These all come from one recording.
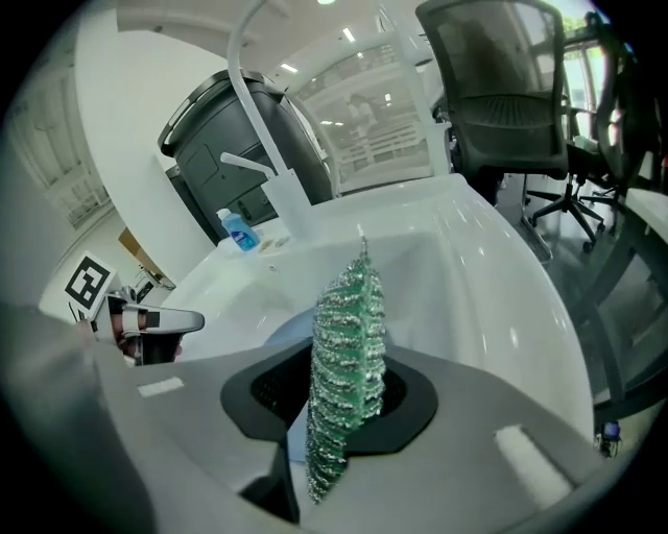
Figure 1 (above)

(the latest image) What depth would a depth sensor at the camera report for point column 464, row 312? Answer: approximately 8.2 cm
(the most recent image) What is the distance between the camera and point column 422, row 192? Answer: approximately 20.4 cm
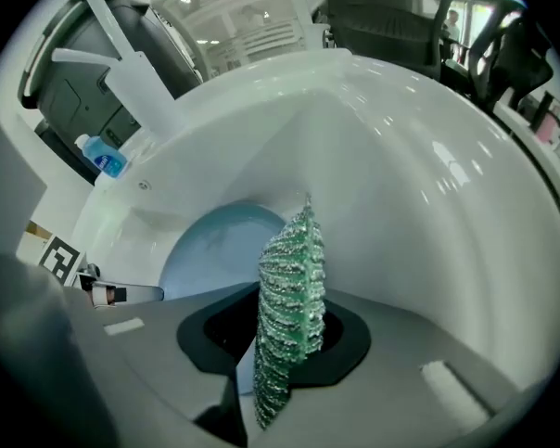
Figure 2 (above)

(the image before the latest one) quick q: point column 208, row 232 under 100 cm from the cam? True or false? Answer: true
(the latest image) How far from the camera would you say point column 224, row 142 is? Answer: approximately 13.2 cm
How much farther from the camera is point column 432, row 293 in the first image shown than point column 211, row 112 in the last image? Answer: 5.7 cm
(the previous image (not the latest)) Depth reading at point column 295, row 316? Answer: approximately 33.6 cm
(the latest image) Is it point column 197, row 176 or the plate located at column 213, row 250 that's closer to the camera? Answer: point column 197, row 176
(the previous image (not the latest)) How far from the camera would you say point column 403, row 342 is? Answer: approximately 20.7 cm
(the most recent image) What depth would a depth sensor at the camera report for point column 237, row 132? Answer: approximately 12.4 cm
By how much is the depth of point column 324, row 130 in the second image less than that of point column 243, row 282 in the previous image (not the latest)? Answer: 25.0 cm
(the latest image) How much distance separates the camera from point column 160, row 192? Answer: approximately 18.6 cm
